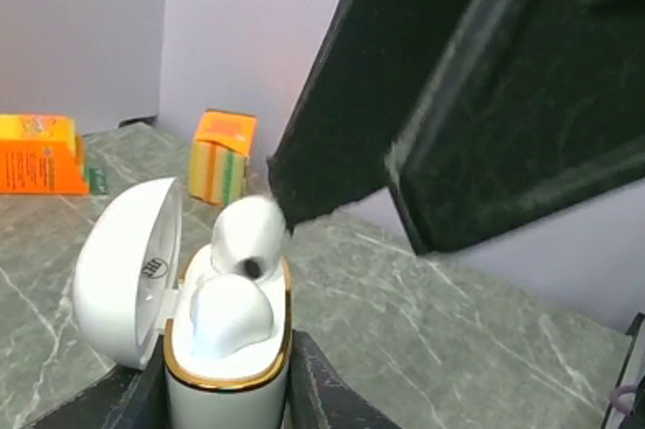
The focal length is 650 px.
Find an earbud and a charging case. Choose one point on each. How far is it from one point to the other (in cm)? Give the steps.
Earbud: at (251, 225), depth ≈ 12.8 cm
Charging case: at (221, 324), depth ≈ 11.0 cm
Offset across the image ≈ 1.8 cm
Depth offset = 12.8 - 11.0 = 1.8 cm
Straight-line distance = √(offset across the image² + depth offset²) = √(1.8² + 1.8²) = 2.5 cm
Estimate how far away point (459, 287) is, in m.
0.70
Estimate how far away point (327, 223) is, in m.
0.78
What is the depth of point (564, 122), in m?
0.08
